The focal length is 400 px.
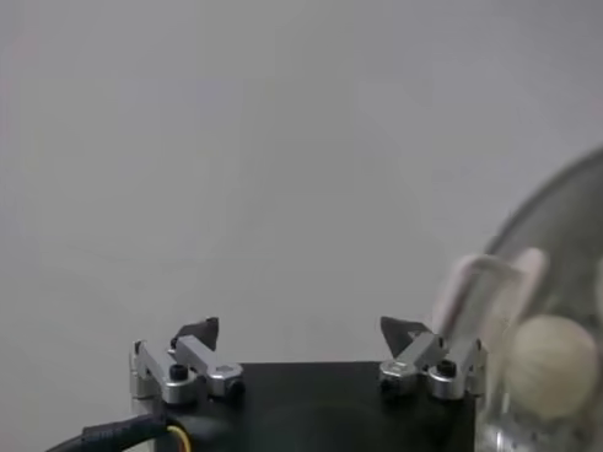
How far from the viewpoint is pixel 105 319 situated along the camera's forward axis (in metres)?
0.53

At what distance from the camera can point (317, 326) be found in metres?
0.55

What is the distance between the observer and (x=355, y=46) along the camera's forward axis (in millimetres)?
549

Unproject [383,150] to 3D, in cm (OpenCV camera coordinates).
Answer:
(11.1, -10.3, 55.8)

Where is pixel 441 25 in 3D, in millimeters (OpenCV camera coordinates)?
(191, -276, 565)

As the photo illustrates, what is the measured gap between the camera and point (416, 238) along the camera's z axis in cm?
56.4

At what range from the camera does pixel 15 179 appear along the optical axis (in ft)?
1.70

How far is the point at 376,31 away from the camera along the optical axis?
1.813 feet

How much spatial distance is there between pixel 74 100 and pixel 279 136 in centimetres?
27.9

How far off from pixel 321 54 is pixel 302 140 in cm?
11.8

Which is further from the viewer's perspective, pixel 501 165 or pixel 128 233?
pixel 501 165

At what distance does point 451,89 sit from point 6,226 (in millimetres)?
635

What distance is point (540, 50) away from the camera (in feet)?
1.92

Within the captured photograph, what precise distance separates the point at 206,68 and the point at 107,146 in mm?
170

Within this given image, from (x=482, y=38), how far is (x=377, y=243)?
32.1 centimetres

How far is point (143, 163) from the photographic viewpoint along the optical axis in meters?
0.53

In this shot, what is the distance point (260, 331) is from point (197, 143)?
26.8 cm

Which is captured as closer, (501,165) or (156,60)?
(156,60)

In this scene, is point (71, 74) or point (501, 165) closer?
point (71, 74)

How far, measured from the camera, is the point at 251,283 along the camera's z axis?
0.54 m

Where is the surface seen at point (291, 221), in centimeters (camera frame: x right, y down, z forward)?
(-1.4, -0.6, 54.6)
